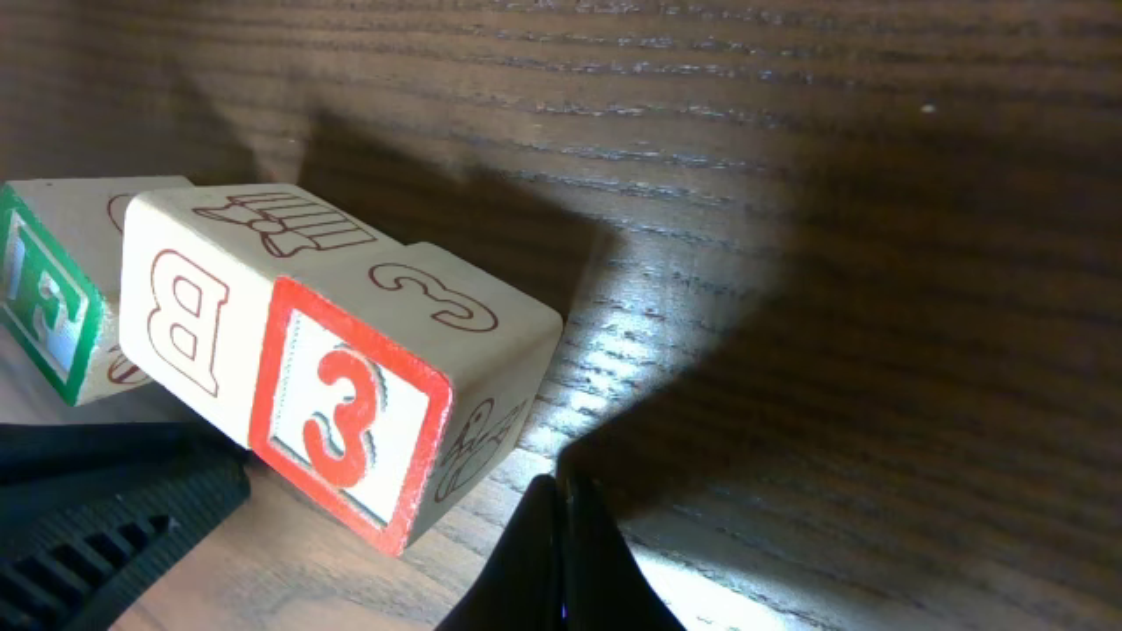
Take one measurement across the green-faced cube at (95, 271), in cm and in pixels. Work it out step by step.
Real size ≈ 4.1 cm
Endpoints: (95, 179), (95, 398)
Size in the image = 398 - 179 = 219 px
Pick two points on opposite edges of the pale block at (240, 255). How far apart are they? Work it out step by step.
Real size ≈ 3.9 cm
Endpoints: (149, 375), (294, 186)
Size in the image = √((294 - 149)² + (375 - 186)²) = 238 px
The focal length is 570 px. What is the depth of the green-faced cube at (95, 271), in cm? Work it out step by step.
Distance from the camera = focal length × real size / size in the image = 570 × 4.1 / 219 = 10.7 cm
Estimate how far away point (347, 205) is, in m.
0.102
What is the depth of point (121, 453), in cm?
11.4
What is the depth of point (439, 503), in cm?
7.7
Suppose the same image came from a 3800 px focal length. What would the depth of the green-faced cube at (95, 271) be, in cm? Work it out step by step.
Distance from the camera = focal length × real size / size in the image = 3800 × 4.1 / 219 = 71.1 cm
